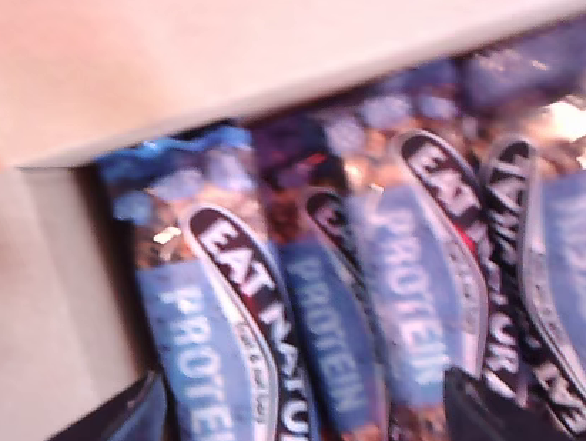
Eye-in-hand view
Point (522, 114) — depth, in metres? 0.18 metres
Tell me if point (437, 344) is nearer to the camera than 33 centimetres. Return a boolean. true
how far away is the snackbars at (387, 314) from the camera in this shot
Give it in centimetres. 19 centimetres
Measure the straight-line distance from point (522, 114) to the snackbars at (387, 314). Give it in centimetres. 7 centimetres
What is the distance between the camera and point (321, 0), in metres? 0.13 metres
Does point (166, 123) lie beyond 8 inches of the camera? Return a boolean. false
